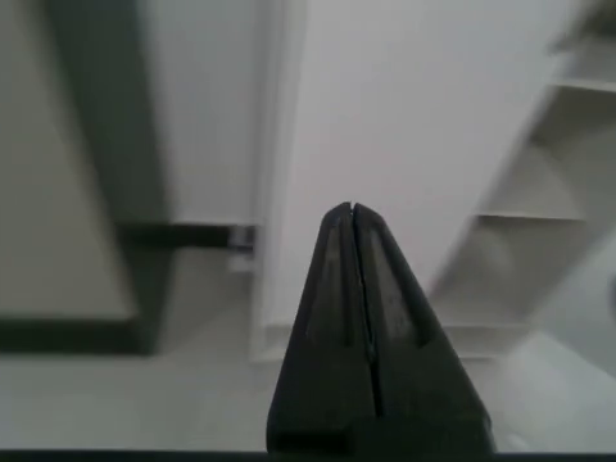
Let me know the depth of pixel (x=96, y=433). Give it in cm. Somewhere near 67.0 cm.
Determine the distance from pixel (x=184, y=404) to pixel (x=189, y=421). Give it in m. approx 0.031 m
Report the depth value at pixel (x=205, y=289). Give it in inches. The depth is 34.1 in.
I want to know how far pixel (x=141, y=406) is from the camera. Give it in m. The camera is 0.703 m from pixel (x=141, y=406).
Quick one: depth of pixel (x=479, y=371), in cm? 77.4 cm or so.
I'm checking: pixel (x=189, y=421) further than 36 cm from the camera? yes
